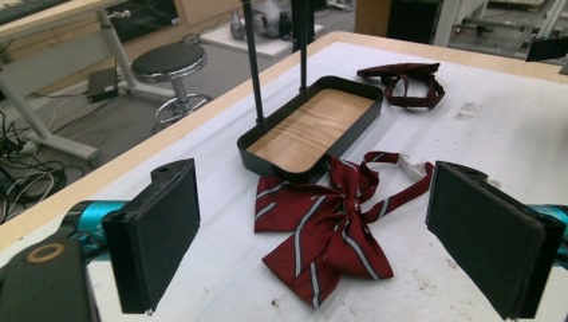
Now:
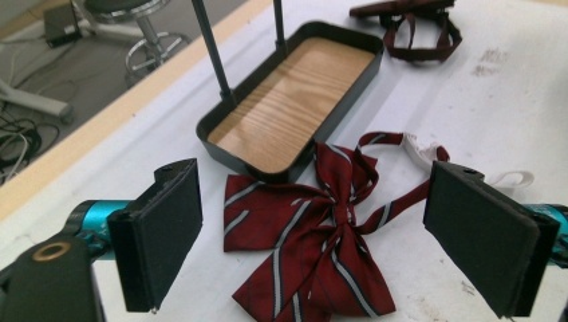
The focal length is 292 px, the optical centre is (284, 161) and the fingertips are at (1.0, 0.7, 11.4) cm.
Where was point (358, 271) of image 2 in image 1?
[363, 245]
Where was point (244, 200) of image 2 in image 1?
[272, 195]
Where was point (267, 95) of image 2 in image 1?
[291, 126]
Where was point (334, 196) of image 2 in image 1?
[344, 193]
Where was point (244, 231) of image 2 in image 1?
[271, 217]
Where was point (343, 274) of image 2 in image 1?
[352, 245]
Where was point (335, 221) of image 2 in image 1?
[345, 210]
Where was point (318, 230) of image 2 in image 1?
[331, 217]
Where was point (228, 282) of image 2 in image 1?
[257, 254]
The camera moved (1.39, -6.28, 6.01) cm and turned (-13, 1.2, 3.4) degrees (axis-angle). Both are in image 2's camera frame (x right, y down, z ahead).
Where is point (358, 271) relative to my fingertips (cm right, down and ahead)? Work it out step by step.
Match in image 1: (363, 245)
Lens distortion: small
Without the rotation = (363, 245) rotated by (13, -1.2, -3.4) degrees = (356, 172)
Disparity in y = 172 − 271 = -99 px
Pixels from centre = 172 − 161 = 11 px
Depth = (focal length × move down − pixels from centre × move ahead) ÷ disparity = (292 × (-6.28) − 11 × 6.01) ÷ (-99) = (-1833.76 − 66.11) ÷ (-99) = -1899.87 ÷ (-99) = 19.2 cm
Right of the camera = (x − centre x) × depth ÷ focal length = (358 − 284) × 19.2 ÷ 292 = 4.9 cm
Down from the camera = (y − centre y) × depth ÷ focal length = (271 − 161) × 19.2 ÷ 292 = 7.2 cm
From the fingertips = (right, down, depth) − fingertips = (4.9, 7.2, 19.2) − (1.0, 0.7, 11.4) = (3.9, 6.5, 7.8) cm
Would closing now pinch that exact spot? no
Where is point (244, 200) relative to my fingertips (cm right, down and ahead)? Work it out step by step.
Match in image 1: (272, 195)
Lens distortion: small
Without the rotation = (272, 195) rotated by (13, -1.2, -3.4) degrees = (266, 129)
Disparity in y = 129 − 200 = -71 px
Pixels from centre = 129 − 161 = -32 px
Depth = (focal length × move down − pixels from centre × move ahead) ÷ disparity = (292 × (-6.28) − (-32) × 6.01) ÷ (-71) = (-1833.76 − (-192.32)) ÷ (-71) = -1641.44 ÷ (-71) = 23.1 cm
Right of the camera = (x − centre x) × depth ÷ focal length = (244 − 284) × 23.1 ÷ 292 = -3.2 cm
Down from the camera = (y − centre y) × depth ÷ focal length = (200 − 161) × 23.1 ÷ 292 = 3.1 cm
From the fingertips = (right, down, depth) − fingertips = (-3.2, 3.1, 23.1) − (1.0, 0.7, 11.4) = (-4.2, 2.4, 11.7) cm
Would closing now pinch that exact spot? no
